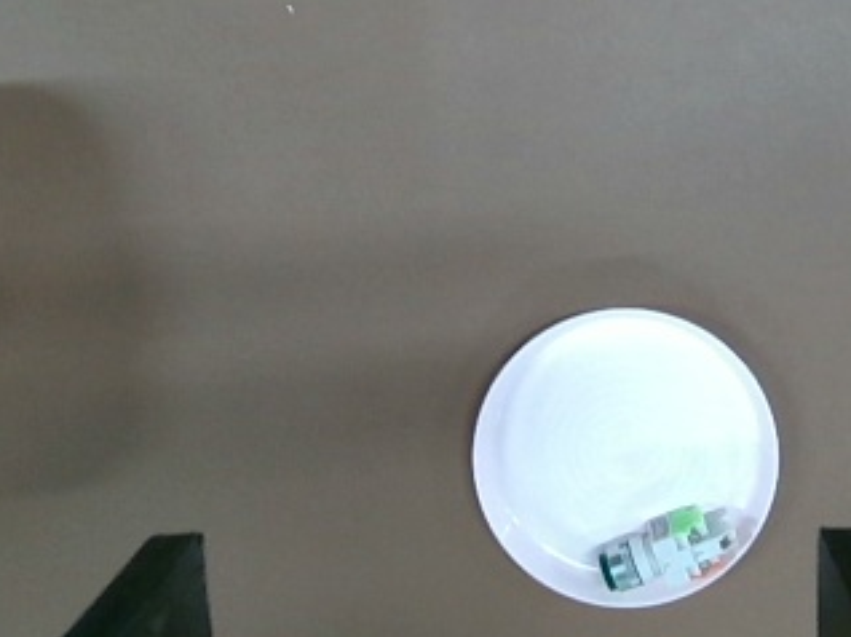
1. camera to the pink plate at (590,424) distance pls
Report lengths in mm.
631
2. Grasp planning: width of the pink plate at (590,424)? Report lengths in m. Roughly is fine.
0.19
